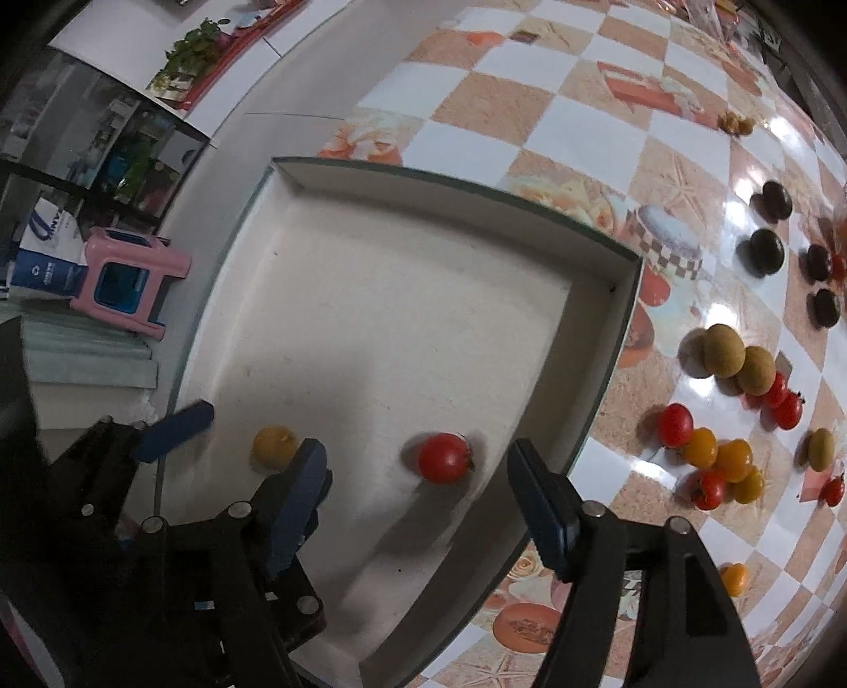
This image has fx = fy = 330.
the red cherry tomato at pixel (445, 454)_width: 23 mm.
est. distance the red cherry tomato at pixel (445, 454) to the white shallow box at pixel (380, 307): 81 mm.
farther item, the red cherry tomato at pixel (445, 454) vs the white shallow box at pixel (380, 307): The white shallow box.
